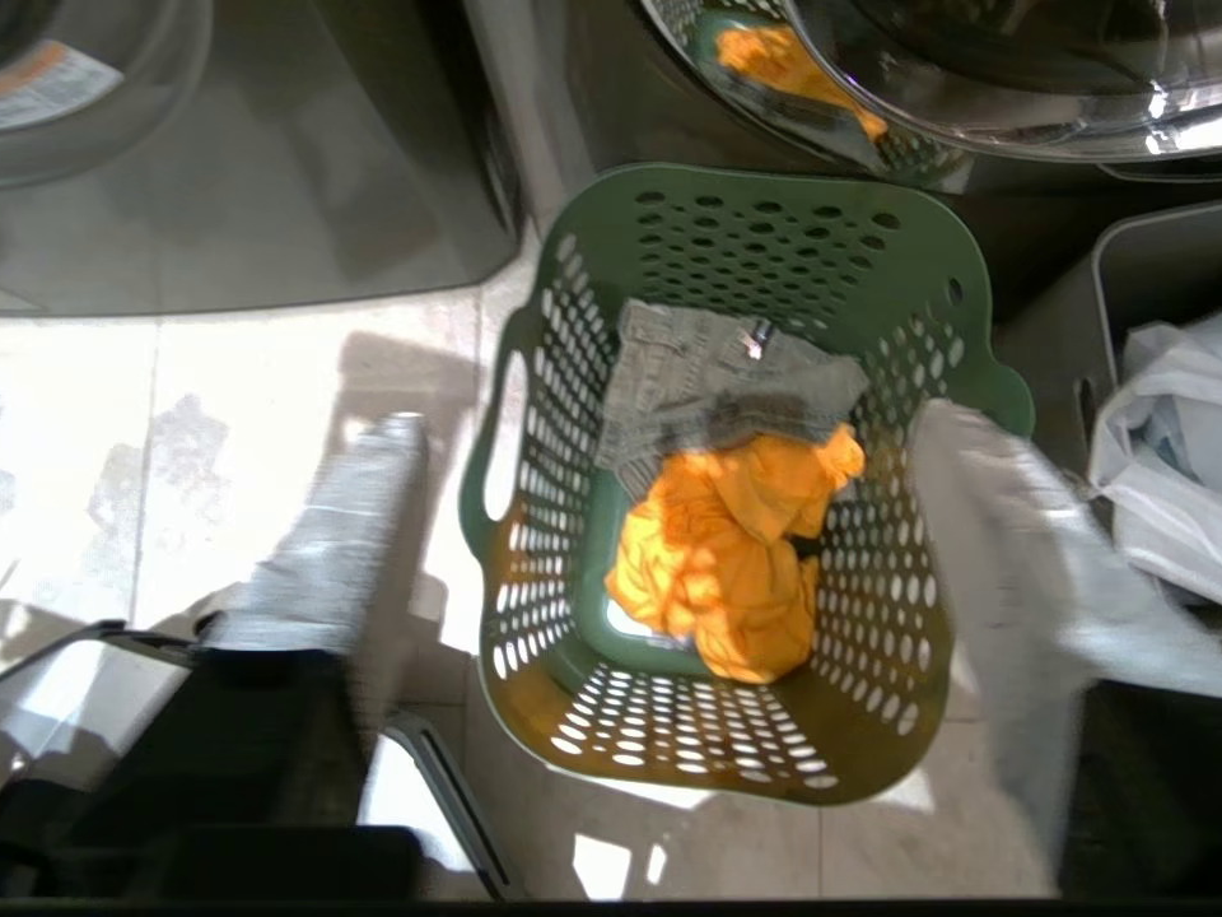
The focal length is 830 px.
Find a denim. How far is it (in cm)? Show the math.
Pixel: (700, 396)
Endpoints: (606, 395), (832, 432)
Size in the image = √((832 − 606)² + (432 − 395)²) = 229 px
True size ≈ 19.3 cm
Distance = focal length × true size / size in the image = 830 × 19.3 / 229 = 70.0 cm
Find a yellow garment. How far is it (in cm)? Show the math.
Pixel: (712, 581)
Endpoints: (698, 648), (761, 436)
Size in the image = √((761 − 698)² + (648 − 436)²) = 221 px
True size ≈ 20.2 cm
Distance = focal length × true size / size in the image = 830 × 20.2 / 221 = 75.9 cm
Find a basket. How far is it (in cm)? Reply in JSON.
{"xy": [836, 256], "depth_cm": 62.5}
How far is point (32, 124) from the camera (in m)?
0.554
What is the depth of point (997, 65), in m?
0.431
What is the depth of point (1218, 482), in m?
0.492
